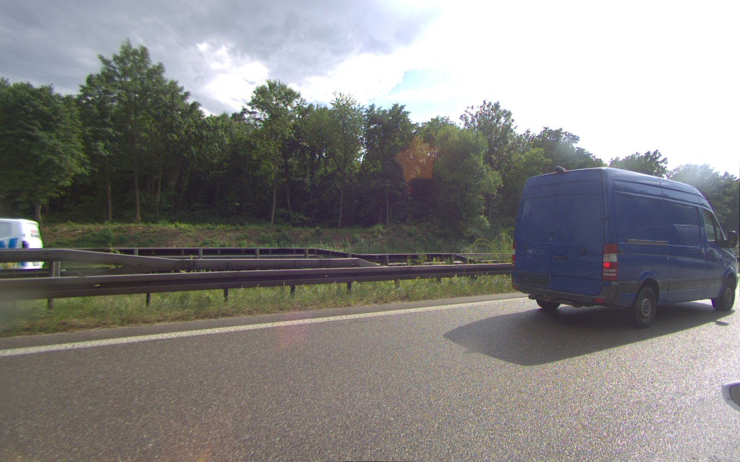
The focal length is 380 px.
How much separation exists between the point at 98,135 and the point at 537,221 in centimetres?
4203

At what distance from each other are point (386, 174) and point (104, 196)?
104 feet

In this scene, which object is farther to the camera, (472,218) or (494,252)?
(472,218)

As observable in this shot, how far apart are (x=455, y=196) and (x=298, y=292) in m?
39.1

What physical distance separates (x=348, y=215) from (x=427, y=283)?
41771 millimetres

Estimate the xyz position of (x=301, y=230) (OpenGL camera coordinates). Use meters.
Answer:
(-7.26, 0.30, -38.63)

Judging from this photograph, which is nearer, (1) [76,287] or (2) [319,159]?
(1) [76,287]

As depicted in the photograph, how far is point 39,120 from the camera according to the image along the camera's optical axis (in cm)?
2908

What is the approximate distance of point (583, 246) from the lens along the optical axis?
5631 mm

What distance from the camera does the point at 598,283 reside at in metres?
5.92

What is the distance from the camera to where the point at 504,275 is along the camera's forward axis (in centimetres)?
670

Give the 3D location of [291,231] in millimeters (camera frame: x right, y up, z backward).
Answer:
(-8139, 207, -38121)

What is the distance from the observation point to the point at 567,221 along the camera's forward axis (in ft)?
19.0

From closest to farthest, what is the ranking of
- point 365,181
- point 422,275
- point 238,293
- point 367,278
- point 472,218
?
point 238,293 < point 367,278 < point 422,275 < point 472,218 < point 365,181

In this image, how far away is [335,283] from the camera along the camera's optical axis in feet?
28.9

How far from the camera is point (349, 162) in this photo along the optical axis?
2048 inches

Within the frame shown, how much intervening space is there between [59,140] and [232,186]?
22173 mm

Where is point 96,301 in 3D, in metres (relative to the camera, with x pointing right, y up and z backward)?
(-4.80, -1.13, -6.60)

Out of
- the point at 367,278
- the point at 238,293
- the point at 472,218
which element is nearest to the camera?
the point at 238,293

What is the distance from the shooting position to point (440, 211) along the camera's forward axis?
49.8 meters

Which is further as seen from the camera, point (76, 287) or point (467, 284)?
point (467, 284)

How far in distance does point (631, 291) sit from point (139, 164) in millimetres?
47053

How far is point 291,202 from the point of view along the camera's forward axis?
181ft
